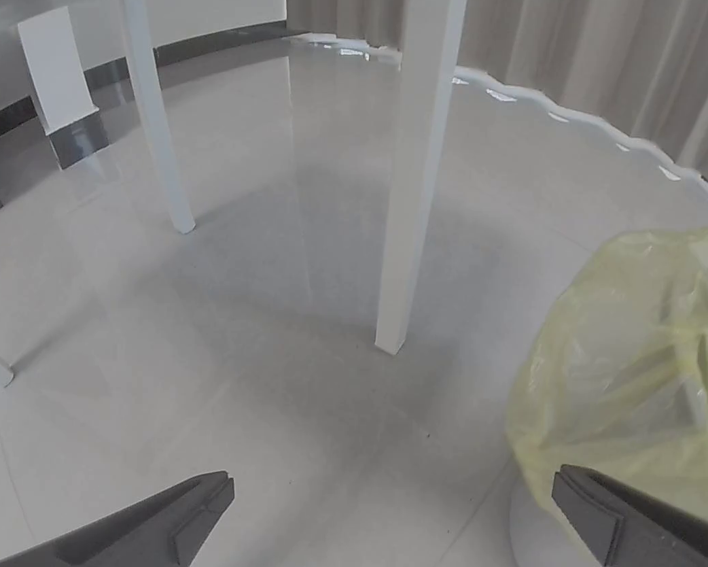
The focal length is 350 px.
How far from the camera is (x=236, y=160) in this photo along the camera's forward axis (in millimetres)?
687

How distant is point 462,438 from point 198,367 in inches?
11.37

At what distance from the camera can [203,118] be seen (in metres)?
0.86

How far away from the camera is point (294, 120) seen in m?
0.83

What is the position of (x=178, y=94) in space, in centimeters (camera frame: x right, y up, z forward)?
(-58.4, 62.5, 103.0)

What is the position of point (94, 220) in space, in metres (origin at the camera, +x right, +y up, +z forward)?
(-0.469, 0.117, 0.557)

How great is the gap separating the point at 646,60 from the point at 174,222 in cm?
129.0

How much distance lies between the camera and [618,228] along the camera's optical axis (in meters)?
0.58

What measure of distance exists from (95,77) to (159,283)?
4.419ft

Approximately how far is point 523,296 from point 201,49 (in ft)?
5.71

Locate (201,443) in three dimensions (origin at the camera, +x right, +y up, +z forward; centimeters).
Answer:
(-15.0, -15.3, 31.1)

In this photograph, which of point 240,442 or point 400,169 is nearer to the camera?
point 400,169

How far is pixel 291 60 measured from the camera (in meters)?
1.31

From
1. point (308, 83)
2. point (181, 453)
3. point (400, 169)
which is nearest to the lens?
point (400, 169)

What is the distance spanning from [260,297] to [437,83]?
332 millimetres

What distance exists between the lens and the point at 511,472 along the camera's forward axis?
293 mm

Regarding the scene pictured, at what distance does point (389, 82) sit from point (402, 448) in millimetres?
1147

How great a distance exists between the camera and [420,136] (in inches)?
8.17

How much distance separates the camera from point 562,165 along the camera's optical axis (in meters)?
0.74

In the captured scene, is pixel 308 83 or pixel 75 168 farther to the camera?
pixel 308 83

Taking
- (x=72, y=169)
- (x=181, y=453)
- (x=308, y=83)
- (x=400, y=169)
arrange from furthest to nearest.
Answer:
(x=308, y=83)
(x=72, y=169)
(x=181, y=453)
(x=400, y=169)

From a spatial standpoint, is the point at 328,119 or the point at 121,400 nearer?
the point at 121,400

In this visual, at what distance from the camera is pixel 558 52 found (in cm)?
92.5
